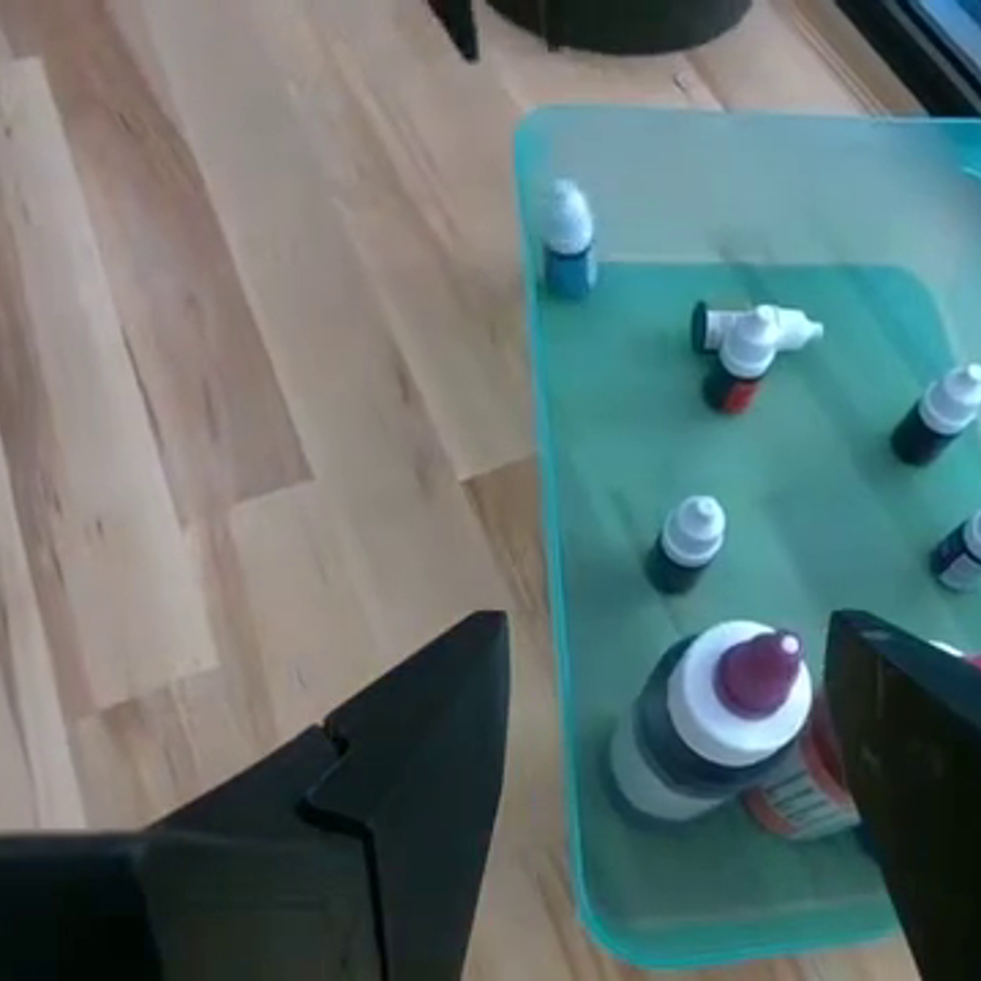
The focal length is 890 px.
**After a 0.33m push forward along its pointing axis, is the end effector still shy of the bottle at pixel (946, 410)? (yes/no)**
no

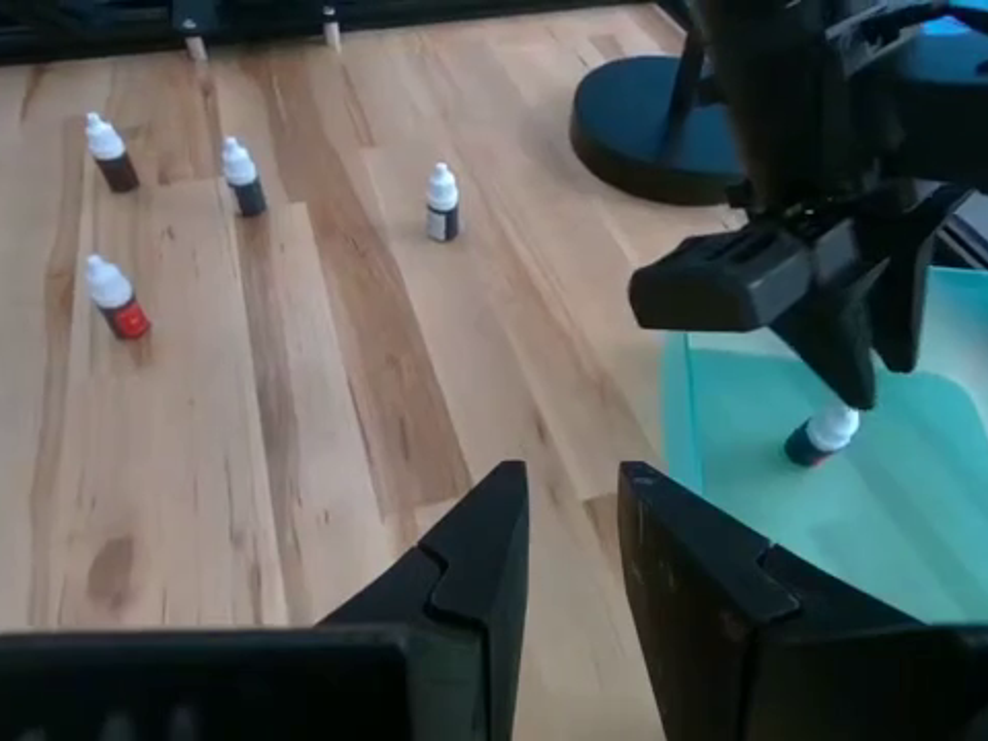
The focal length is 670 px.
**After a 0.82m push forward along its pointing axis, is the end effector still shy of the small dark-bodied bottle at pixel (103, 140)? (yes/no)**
no

